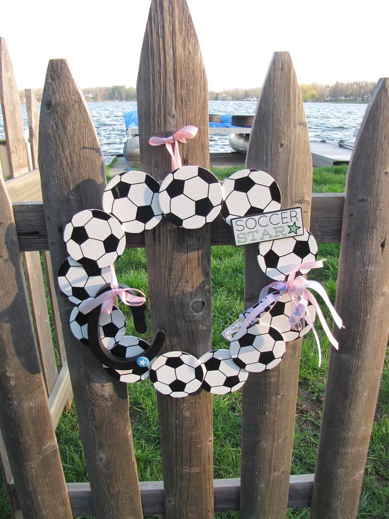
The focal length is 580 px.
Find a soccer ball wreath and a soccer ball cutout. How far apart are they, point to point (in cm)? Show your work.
Soccer ball wreath: pixel (185, 212), depth ≈ 97.3 cm
Soccer ball cutout: pixel (191, 197), depth ≈ 96.3 cm
Offset across the image ≈ 2.8 cm
Depth offset = 97.3 - 96.3 = 1.0 cm
Total distance = sqrt(offset across the image^2 + depth offset^2) = sqrt(2.8^2 + 1.0^2) = 3.0 cm
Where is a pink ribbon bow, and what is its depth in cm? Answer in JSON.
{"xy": [297, 304], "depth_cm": 102.9}
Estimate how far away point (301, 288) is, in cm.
101.6
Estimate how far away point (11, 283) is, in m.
1.07
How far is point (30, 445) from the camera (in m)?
1.17
